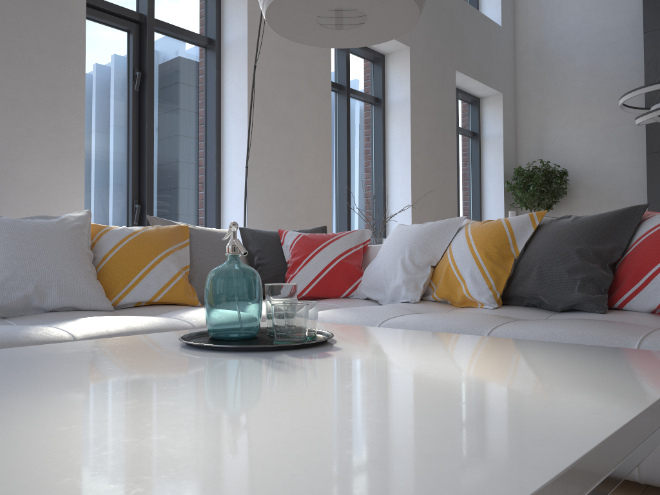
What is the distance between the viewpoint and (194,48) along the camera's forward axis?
15.5ft

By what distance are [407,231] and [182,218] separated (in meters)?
2.40

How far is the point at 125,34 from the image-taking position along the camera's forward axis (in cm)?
426

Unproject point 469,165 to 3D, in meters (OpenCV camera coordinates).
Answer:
(2.00, -1.18, 8.19)

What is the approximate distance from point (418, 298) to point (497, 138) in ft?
20.0

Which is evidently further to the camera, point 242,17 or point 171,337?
point 242,17

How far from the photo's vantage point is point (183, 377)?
838mm

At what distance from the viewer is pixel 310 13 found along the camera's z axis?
1935mm

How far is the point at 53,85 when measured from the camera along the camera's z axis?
3401mm

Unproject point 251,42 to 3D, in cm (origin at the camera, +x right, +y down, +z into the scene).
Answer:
(-63, -164, 456)

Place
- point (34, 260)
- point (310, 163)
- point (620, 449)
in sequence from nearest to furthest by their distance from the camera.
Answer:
point (620, 449), point (34, 260), point (310, 163)

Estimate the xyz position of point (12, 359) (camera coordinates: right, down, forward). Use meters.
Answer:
(-0.56, 0.20, 1.01)

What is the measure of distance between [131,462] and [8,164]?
10.7 ft

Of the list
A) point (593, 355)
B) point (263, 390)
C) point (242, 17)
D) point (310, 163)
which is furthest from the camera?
point (310, 163)

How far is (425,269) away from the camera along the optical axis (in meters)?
2.61

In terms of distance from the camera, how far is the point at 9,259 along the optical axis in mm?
2137

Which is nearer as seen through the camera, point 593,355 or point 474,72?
point 593,355

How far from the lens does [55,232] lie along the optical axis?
2287 millimetres

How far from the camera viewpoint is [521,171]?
7.72 m

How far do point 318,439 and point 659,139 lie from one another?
7524mm

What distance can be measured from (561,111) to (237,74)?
5.14m

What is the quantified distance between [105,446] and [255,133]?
422 cm

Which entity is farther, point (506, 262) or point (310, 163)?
point (310, 163)
